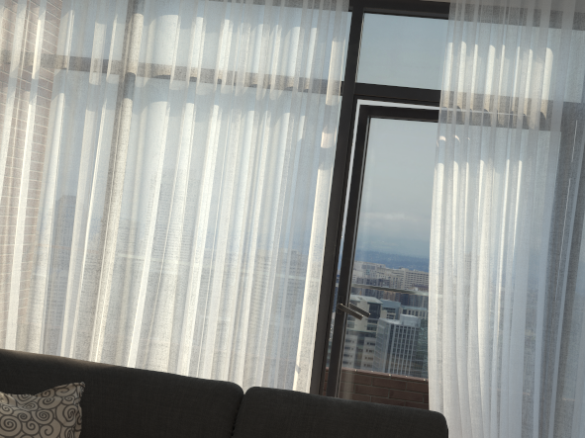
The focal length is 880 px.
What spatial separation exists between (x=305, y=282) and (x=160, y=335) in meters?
0.81

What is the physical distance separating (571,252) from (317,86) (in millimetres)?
1453

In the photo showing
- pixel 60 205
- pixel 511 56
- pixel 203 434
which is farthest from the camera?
pixel 60 205

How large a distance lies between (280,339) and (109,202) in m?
1.11

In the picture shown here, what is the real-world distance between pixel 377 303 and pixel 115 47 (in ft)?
6.22

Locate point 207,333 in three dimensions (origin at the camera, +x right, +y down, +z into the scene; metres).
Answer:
(-0.42, 0.57, 4.32)

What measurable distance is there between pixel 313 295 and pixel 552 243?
1164 millimetres

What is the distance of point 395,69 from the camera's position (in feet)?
14.9

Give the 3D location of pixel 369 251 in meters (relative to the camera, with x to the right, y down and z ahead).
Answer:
(0.41, 0.17, 4.70)

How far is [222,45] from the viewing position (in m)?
4.48

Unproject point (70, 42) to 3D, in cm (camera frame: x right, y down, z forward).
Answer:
(-112, -90, 441)

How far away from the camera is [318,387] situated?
14.7 ft

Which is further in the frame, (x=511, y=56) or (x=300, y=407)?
(x=511, y=56)

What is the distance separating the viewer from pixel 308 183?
4281 millimetres

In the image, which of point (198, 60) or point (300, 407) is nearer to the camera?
point (300, 407)

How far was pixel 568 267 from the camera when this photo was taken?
4.23 meters

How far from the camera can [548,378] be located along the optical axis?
4108mm

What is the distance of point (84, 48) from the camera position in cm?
452

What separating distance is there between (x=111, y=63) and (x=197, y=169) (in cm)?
71

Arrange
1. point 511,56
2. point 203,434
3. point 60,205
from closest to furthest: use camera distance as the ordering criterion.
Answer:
point 203,434 → point 511,56 → point 60,205

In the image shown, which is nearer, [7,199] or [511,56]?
[511,56]

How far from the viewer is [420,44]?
4.52m

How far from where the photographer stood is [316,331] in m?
4.48
